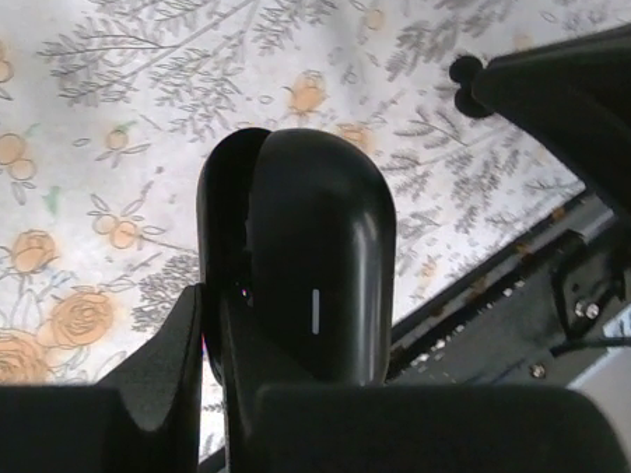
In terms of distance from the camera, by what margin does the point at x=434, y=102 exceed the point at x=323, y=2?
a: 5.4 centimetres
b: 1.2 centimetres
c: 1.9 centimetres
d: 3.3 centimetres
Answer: a
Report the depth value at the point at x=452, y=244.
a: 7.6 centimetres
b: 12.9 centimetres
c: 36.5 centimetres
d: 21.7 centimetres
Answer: c
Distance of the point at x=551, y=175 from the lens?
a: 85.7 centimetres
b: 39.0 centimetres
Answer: b
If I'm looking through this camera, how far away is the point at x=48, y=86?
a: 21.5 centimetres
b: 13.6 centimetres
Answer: a
